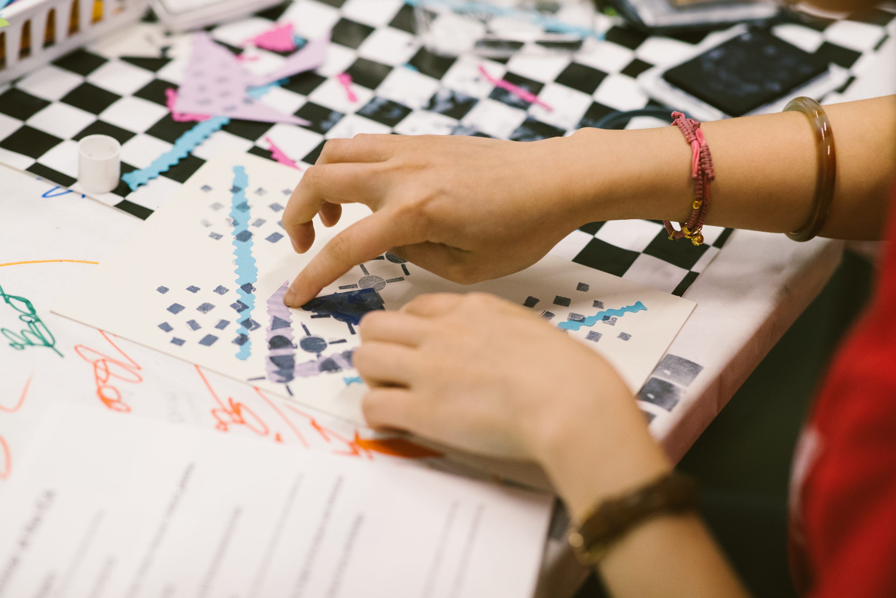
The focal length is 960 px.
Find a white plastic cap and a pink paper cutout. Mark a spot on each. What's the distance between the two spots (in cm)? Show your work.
White plastic cap: pixel (98, 163), depth: about 50.1 cm
Pink paper cutout: pixel (221, 87), depth: about 58.4 cm
Gap across the image: about 7.3 cm
Depth gap = 58.4 - 50.1 = 8.3 cm
Straight-line distance = sqrt(gap across the image^2 + depth gap^2) = sqrt(7.3^2 + 8.3^2) = 11.1 cm
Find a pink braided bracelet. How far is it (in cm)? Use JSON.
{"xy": [698, 178], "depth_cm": 46.7}
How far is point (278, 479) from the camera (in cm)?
39.4
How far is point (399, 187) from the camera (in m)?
0.442
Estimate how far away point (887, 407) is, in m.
0.338
